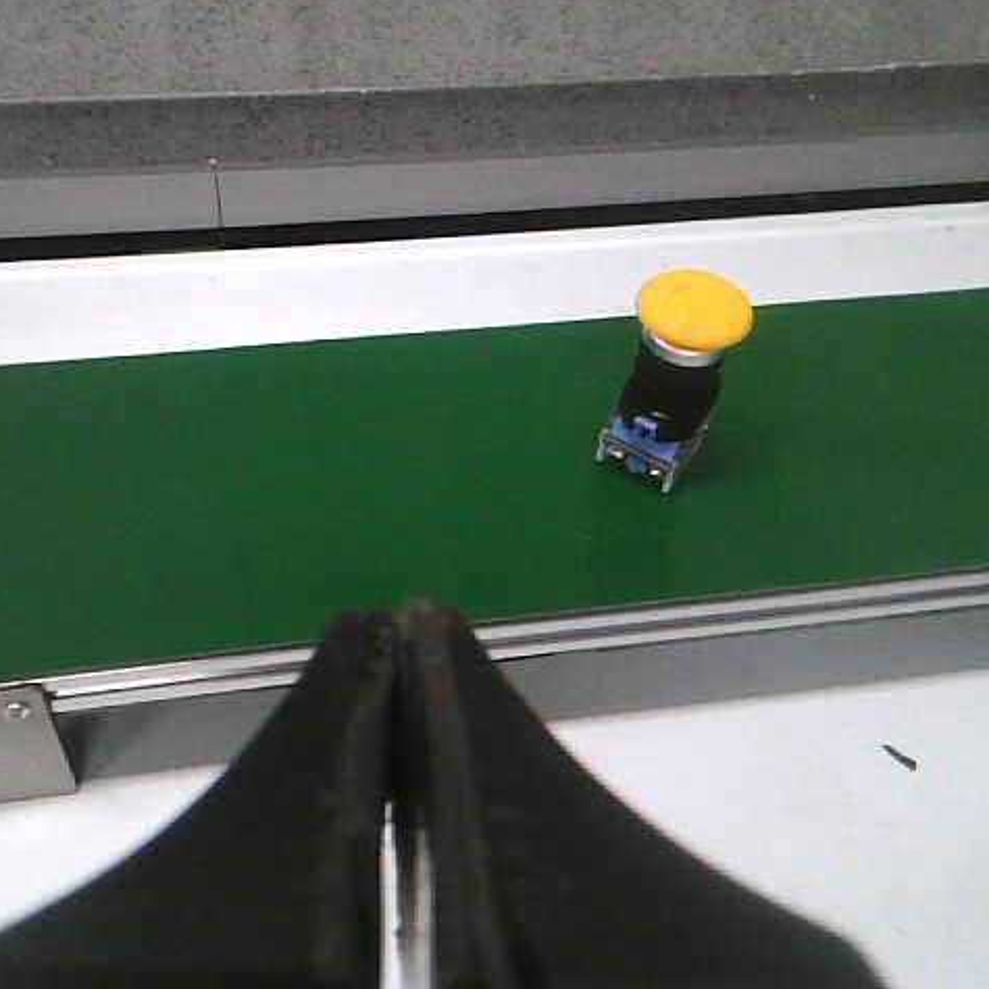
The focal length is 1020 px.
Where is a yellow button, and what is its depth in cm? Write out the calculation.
Location: (694, 311)
Edge pixels: (638, 310), (752, 310)
Apparent span = 752 - 638 = 114 px
Actual span ≈ 3.6 cm
Depth = focal length * actual span / apparent span = 1020 * 3.6 / 114 = 32.2 cm
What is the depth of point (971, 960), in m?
0.33
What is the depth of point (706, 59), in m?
0.56
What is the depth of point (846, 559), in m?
0.36
